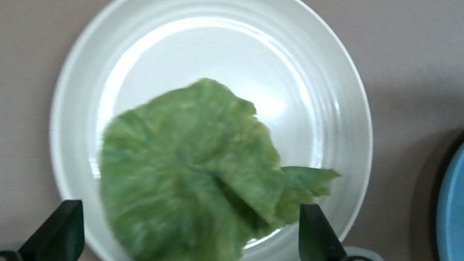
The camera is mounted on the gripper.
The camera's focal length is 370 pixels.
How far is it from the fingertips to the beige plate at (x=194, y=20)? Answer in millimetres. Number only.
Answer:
131
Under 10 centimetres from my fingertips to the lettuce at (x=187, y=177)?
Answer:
yes
